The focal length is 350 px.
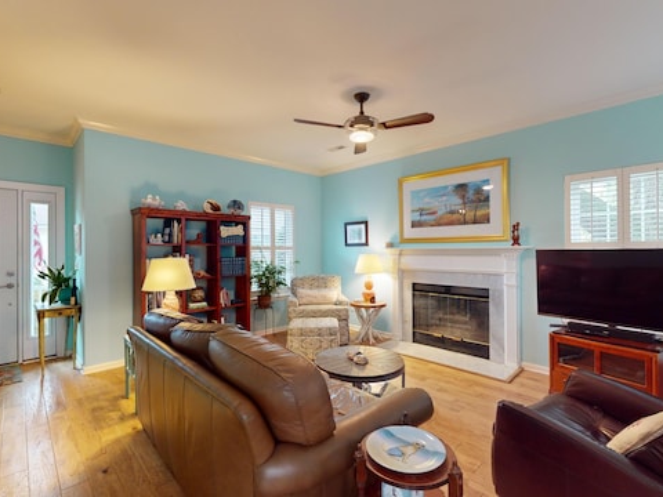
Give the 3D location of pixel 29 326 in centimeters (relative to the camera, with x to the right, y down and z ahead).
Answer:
(-358, 92, 408)

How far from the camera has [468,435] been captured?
2.54 meters

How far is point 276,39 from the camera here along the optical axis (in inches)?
91.2

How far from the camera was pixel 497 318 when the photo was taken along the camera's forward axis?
4006 mm

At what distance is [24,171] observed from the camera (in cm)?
402

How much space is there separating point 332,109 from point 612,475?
327 centimetres

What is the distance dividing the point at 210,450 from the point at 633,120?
13.7 feet

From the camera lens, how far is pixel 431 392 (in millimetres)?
3272

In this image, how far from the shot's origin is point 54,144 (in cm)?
421

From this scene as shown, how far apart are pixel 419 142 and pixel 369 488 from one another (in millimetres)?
4125

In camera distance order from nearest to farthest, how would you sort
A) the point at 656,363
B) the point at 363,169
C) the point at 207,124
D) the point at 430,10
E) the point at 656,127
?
1. the point at 430,10
2. the point at 656,363
3. the point at 656,127
4. the point at 207,124
5. the point at 363,169

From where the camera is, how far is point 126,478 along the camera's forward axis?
204cm

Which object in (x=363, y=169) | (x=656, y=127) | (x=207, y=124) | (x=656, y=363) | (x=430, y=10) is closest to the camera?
(x=430, y=10)

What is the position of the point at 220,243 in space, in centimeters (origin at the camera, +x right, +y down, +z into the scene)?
(-145, -6, 450)

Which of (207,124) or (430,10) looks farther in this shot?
(207,124)

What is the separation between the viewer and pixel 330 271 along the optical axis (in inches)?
237

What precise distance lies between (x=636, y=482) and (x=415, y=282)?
363 centimetres

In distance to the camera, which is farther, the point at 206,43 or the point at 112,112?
the point at 112,112

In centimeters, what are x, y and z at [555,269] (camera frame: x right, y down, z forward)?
(209, 20, 328)

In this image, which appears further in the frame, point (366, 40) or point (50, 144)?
point (50, 144)

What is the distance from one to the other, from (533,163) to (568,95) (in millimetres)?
736

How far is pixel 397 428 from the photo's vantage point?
1.39 m

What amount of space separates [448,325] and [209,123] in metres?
3.77
